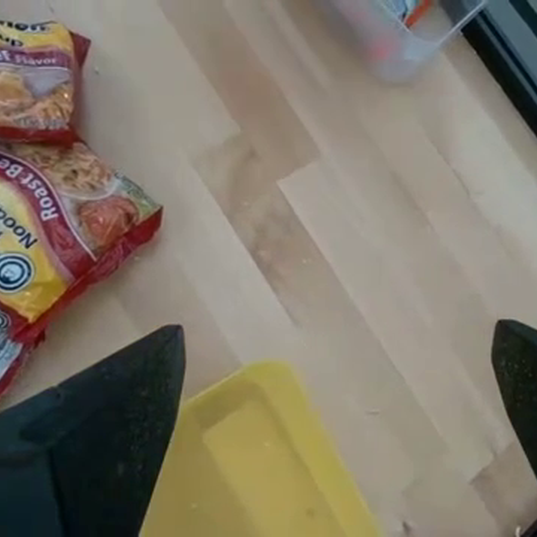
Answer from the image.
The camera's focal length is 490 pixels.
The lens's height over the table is 33.5 cm.
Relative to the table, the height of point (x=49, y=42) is 4.9 cm.
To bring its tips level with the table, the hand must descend 23.0 cm.
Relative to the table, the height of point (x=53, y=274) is 4.1 cm.
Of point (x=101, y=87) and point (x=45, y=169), point (x=101, y=87) is lower.
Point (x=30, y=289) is 4.2 cm above the table.
